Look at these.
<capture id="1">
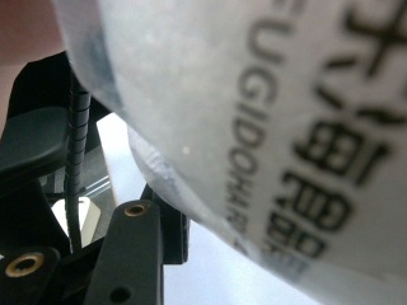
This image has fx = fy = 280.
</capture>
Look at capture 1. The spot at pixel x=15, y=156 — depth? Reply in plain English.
About 22.9 cm from the camera.
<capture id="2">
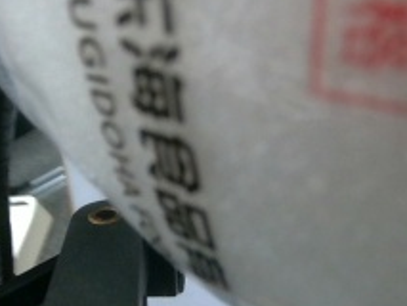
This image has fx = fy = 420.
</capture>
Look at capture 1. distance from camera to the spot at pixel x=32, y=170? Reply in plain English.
About 22.5 cm from the camera.
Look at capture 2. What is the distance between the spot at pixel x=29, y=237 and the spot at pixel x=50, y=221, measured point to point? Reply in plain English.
Just about 9.9 cm.
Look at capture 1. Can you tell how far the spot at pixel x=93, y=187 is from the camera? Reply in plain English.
It's about 125.6 cm away.
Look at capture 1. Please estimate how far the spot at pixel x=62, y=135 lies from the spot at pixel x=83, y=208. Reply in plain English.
Around 97.1 cm.
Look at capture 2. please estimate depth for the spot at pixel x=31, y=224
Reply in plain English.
It's roughly 109.9 cm from the lens.
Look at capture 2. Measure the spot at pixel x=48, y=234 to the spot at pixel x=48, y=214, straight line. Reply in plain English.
Roughly 5.3 cm.
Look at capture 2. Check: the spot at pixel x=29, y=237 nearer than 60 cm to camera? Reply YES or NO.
NO
